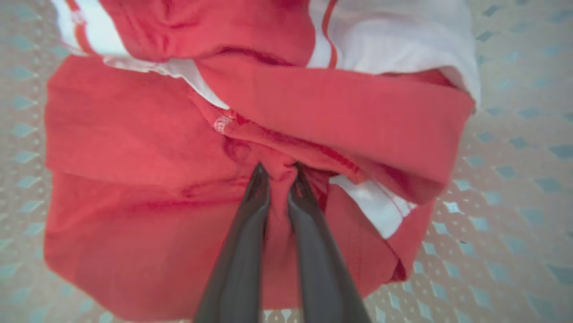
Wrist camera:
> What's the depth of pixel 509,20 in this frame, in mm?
Depth: 140 millimeters.
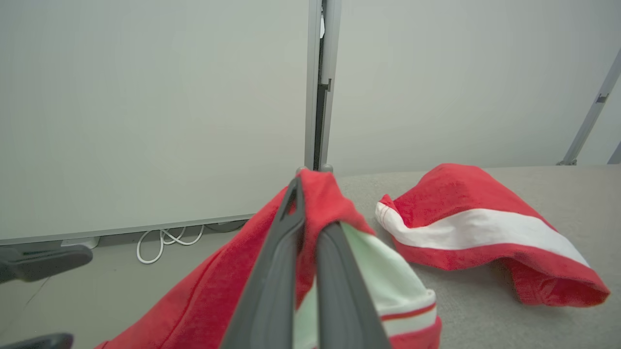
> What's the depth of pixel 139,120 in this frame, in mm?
Depth: 575 millimeters.
